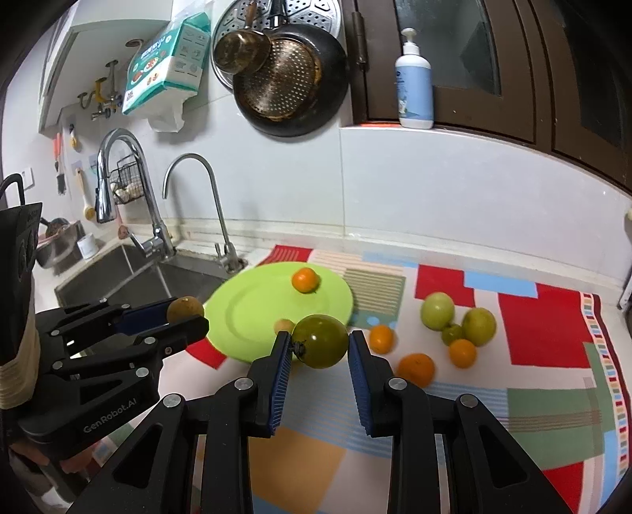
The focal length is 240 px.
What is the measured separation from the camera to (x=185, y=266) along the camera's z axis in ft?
1.795

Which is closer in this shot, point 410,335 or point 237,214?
point 410,335

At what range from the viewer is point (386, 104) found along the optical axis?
360mm

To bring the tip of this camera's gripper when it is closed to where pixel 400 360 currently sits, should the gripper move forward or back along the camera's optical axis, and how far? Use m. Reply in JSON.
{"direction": "forward", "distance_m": 0.111}

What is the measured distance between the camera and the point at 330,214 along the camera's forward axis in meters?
0.458

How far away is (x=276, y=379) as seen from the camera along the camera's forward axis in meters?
0.081

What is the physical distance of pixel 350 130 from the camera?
354 mm

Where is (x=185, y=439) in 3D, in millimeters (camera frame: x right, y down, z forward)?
(-40, 50, 52)

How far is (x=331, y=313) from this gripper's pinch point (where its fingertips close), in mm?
200

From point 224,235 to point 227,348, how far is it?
0.861 feet

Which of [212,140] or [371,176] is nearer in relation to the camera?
[371,176]

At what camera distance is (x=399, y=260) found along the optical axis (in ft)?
1.393

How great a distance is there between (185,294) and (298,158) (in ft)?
1.157

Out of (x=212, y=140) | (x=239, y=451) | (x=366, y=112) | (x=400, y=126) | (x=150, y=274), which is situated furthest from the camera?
(x=150, y=274)

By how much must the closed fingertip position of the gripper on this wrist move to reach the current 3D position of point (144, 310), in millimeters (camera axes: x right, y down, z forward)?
(-126, -9, 11)

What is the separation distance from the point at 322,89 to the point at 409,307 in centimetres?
35.9

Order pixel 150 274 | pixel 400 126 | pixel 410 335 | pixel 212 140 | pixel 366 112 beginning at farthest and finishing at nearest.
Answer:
pixel 150 274 > pixel 212 140 > pixel 366 112 > pixel 400 126 > pixel 410 335

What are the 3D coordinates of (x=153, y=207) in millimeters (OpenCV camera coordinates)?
(-440, -172, 521)

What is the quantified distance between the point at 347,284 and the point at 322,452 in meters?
0.242

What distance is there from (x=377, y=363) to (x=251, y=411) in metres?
0.051

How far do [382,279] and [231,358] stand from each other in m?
0.264

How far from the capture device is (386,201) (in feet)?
1.316

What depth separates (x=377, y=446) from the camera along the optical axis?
0.180 m

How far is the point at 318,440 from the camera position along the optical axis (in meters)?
0.191

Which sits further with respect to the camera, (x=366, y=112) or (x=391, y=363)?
(x=366, y=112)

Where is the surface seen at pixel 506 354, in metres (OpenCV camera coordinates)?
(0.246, 0.109, 0.238)

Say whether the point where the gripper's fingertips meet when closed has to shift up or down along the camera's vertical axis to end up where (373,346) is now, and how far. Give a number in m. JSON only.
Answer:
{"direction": "down", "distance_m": 0.050}
